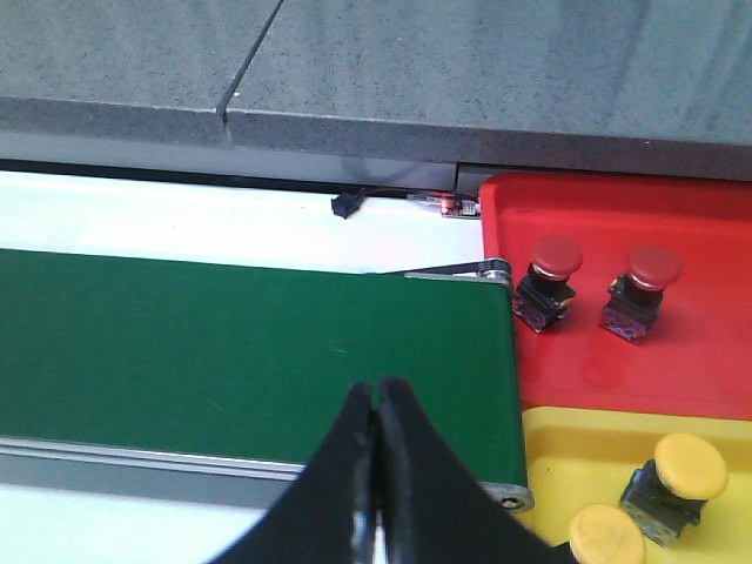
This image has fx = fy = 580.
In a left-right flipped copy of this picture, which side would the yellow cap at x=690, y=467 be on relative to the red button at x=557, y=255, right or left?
left
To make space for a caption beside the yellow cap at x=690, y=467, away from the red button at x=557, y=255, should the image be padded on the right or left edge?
right
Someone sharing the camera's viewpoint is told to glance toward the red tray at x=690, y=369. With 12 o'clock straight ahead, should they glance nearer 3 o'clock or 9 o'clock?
3 o'clock
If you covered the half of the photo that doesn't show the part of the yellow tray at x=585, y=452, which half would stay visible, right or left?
right
